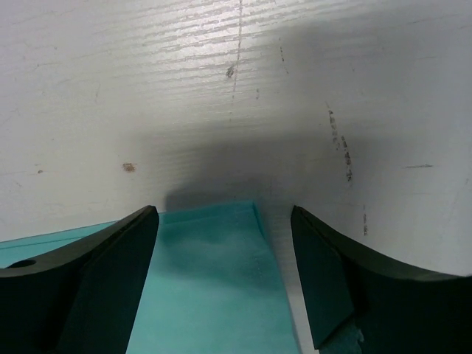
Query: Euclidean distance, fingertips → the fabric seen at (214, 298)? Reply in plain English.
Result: The fabric seen at (214, 298) is 0.066 m away.
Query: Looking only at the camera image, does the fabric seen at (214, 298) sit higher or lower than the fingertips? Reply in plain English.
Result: In the camera image, the fabric seen at (214, 298) appears lower than the fingertips.
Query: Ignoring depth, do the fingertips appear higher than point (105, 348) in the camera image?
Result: Yes.
